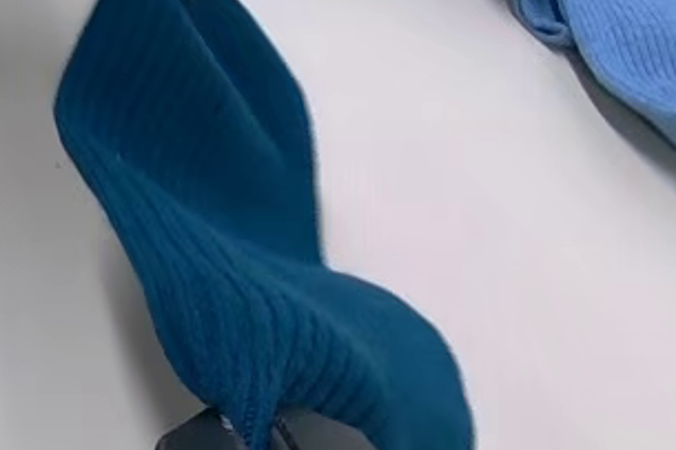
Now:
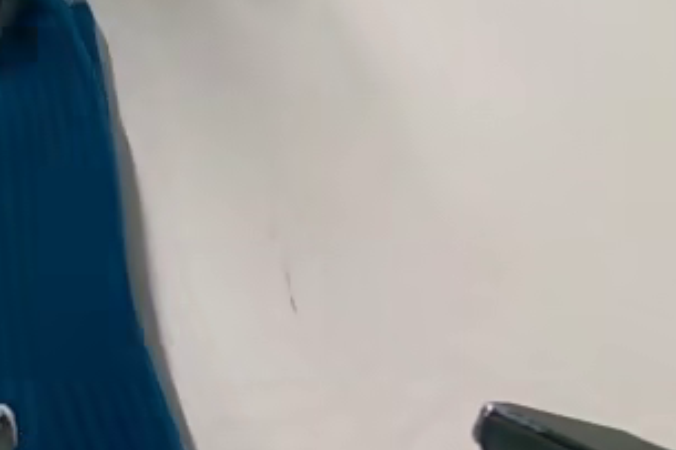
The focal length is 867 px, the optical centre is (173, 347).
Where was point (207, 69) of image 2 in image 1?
[61, 262]
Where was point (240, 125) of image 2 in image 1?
[82, 326]
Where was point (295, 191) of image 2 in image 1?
[122, 405]
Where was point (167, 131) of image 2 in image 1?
[11, 320]
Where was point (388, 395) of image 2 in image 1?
out of view
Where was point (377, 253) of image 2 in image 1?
out of view
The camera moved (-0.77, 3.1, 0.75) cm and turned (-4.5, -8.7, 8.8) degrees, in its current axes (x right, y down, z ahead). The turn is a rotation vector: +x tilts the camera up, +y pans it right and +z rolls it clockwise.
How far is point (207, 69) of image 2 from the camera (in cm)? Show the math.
In image 1: (61, 262)
Lens distortion: small
Corrected for the turn = (61, 262) rotated by (4.5, 8.7, -8.8) degrees = (175, 202)
Parallax in y = 202 - 69 = 133 px
Pixels from centre = 202 - 347 = -145 px
Depth = (focal length · move down - pixels from centre · move ahead) / parallax = (867 · 3.1 - (-145) · 0.75) / 133 = (2687.7 - (-108.75)) / 133 = 2796.45 / 133 = 21.0 cm
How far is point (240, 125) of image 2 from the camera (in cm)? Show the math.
In image 1: (82, 326)
Lens distortion: small
Corrected for the turn = (82, 326) rotated by (4.5, 8.7, -8.8) degrees = (206, 262)
Parallax in y = 262 - 125 = 137 px
Pixels from centre = 262 - 347 = -85 px
Depth = (focal length · move down - pixels from centre · move ahead) / parallax = (867 · 3.1 - (-85) · 0.75) / 137 = (2687.7 - (-63.75)) / 137 = 2751.45 / 137 = 20.1 cm
